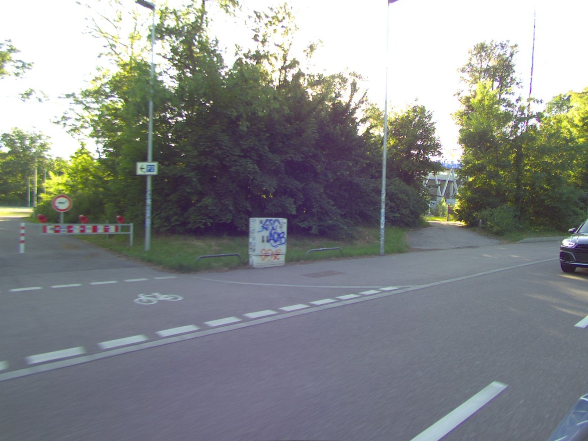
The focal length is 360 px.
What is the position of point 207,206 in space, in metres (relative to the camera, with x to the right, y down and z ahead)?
(-3.45, -0.53, 14.53)

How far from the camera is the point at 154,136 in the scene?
45.5ft

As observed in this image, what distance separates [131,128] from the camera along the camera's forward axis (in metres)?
13.8

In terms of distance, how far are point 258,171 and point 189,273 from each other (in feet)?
25.8

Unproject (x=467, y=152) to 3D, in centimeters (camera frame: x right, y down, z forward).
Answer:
(1442, -545, 3003)

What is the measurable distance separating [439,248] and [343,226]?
191 inches

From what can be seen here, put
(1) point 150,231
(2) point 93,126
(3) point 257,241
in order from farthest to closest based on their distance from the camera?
(2) point 93,126, (1) point 150,231, (3) point 257,241

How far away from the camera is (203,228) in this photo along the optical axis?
1640 cm

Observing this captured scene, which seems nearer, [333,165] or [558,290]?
[558,290]

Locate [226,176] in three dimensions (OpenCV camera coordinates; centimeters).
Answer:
(-280, -177, 1520)

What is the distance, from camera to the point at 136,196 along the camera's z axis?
15.9 m

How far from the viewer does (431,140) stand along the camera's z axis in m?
30.3

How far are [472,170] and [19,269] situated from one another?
104 ft

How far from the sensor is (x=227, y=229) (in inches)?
687

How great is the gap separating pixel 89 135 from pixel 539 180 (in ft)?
105

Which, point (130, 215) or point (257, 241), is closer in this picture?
point (257, 241)

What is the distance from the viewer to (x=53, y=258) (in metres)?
11.2

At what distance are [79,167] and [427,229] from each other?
88.5 feet

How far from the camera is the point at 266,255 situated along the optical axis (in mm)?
11093

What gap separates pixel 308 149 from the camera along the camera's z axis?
18286 millimetres

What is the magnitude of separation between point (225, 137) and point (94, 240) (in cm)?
770

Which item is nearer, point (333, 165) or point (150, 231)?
point (150, 231)

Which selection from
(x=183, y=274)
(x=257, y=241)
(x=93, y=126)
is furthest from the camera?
(x=93, y=126)
